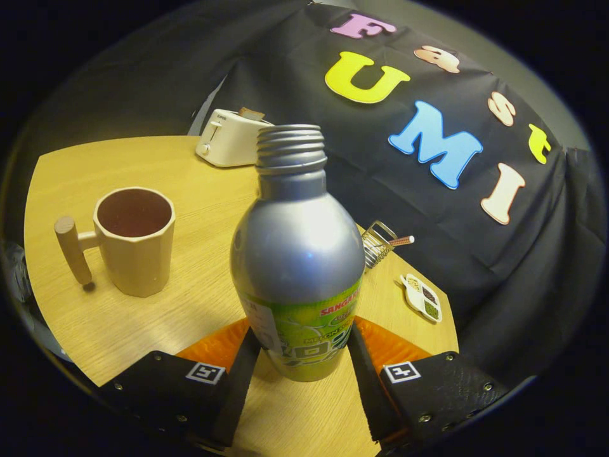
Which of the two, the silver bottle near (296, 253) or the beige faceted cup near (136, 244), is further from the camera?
The beige faceted cup
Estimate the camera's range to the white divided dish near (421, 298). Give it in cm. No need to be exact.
~42 cm
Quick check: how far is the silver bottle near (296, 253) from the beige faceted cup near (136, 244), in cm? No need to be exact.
~15 cm
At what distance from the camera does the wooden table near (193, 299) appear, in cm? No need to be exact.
~21 cm
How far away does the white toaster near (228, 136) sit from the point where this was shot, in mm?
~455 mm
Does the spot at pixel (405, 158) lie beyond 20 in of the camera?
Yep
